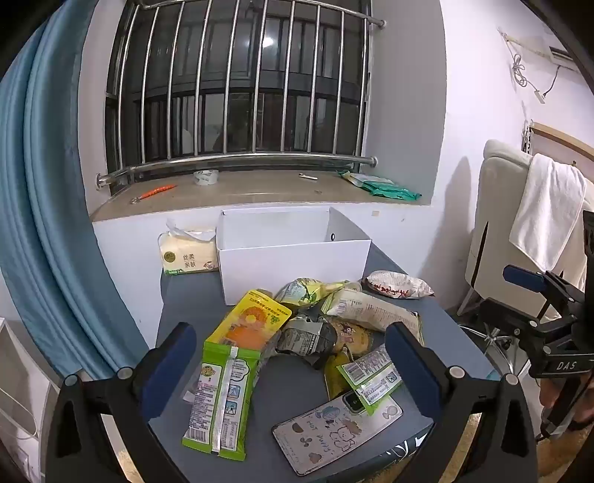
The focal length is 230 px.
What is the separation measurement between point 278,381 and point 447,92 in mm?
993

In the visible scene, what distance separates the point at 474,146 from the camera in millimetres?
659

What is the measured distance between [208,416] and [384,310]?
1.002 ft

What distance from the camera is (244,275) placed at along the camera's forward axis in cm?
38.6

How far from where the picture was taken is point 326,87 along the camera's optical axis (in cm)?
87.1

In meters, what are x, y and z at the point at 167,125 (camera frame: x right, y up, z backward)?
(-0.522, 0.548, -0.733)

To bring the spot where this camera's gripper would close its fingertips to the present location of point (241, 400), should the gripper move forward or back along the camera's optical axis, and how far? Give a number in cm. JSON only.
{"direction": "forward", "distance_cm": 9.5}

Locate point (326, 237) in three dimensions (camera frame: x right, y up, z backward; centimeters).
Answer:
(9.3, 5.2, -61.9)

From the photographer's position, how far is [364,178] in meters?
0.88

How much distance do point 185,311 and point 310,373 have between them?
0.25 meters

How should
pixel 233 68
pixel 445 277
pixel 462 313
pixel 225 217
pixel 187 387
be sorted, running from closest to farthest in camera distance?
pixel 187 387 → pixel 225 217 → pixel 233 68 → pixel 445 277 → pixel 462 313

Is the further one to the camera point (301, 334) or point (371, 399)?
point (301, 334)

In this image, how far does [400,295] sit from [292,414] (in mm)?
324

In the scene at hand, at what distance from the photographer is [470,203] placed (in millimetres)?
811

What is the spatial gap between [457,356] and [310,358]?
0.28 meters

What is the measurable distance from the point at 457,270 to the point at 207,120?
57.87 inches

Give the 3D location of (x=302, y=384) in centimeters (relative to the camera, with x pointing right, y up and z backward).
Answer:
(1.3, -17.7, -28.1)

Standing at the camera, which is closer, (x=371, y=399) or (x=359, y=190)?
(x=371, y=399)

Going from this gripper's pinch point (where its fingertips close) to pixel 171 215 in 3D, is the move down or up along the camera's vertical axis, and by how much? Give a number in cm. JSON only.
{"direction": "up", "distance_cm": 14.3}

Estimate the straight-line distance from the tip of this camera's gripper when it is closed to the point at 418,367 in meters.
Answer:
0.08

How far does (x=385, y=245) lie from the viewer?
0.78m

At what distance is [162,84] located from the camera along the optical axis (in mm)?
653

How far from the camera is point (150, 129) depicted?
2.437 feet

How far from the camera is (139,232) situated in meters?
0.52

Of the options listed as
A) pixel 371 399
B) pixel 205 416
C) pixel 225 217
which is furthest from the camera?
pixel 225 217

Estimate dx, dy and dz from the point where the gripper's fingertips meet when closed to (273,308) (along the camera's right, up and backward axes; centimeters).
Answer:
(-3.0, -4.6, -22.1)

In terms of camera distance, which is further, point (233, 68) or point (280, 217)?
point (233, 68)
